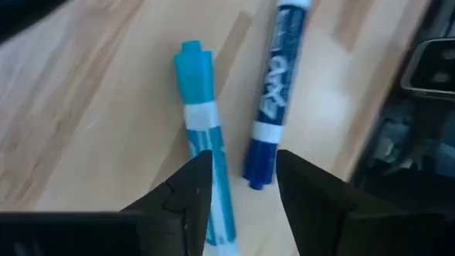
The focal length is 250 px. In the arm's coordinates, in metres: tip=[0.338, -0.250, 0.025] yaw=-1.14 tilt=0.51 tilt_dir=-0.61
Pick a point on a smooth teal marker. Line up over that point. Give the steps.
Smooth teal marker: pixel (219, 180)
Going straight down, the gripper lands at: (226, 152)
Error right in the picture ≈ -0.005 m
Error up in the picture ≈ -0.013 m
Picture right, in the arm's axes = (cos(yaw), sin(yaw)) = (cos(-1.14), sin(-1.14)) = (0.418, -0.909)
Picture up, in the arm's axes = (-sin(yaw), cos(yaw)) = (0.909, 0.418)
Move = error right × picture right + error up × picture up = -0.005 × (0.418, -0.909) + (-0.013) × (0.909, 0.418) = (-0.014, -0.001) m
Goal = tip + move = (0.338, -0.250) + (-0.014, -0.001) = (0.324, -0.251) m
Distance to move = √((-0.014)² + (-0.001)²) = 0.014 m
Lined up to begin with (within 0.02 m)? 0.014 < 0.02, so yes
